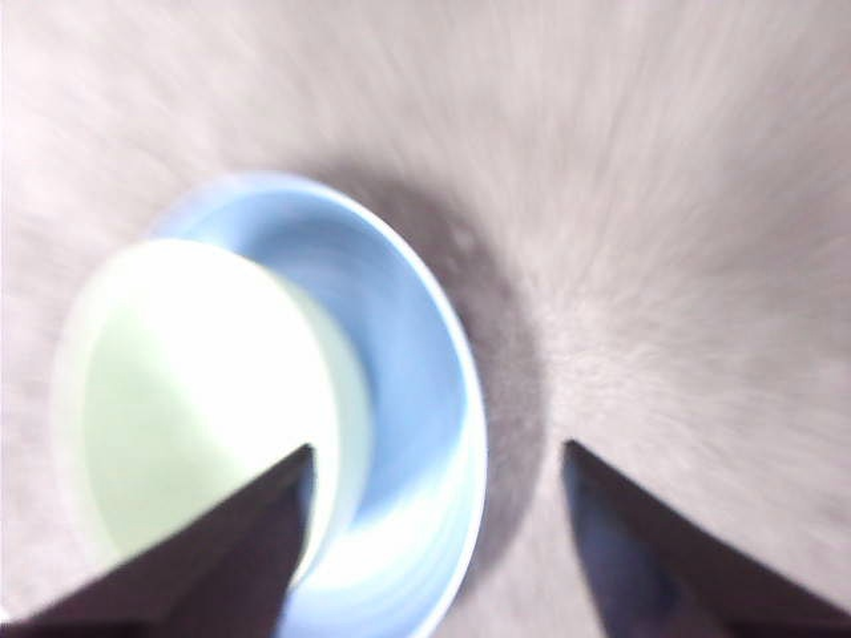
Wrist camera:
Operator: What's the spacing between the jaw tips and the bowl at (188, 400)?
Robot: 18.0 centimeters
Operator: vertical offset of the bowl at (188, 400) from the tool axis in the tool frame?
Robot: down: 5.8 centimeters
